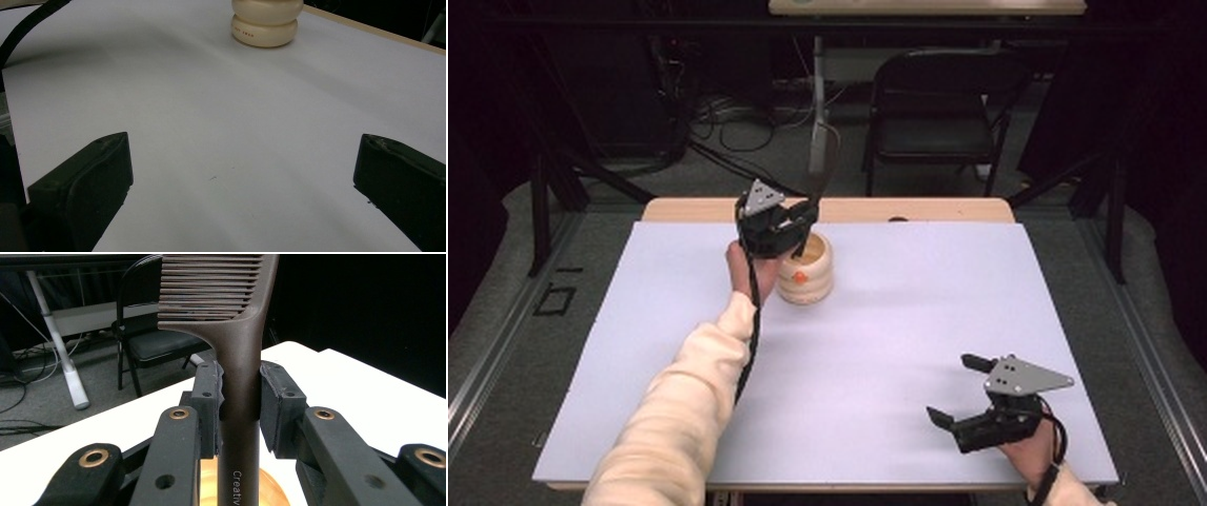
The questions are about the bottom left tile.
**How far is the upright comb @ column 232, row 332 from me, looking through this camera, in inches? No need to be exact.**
Somewhere near 4 inches.

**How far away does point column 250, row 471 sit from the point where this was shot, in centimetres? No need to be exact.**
10 centimetres or so.

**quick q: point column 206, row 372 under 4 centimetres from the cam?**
no

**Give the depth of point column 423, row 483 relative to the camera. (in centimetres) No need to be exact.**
The depth is 5 centimetres.

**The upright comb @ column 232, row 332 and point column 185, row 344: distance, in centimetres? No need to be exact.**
Approximately 91 centimetres.

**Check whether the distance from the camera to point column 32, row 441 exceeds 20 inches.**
no

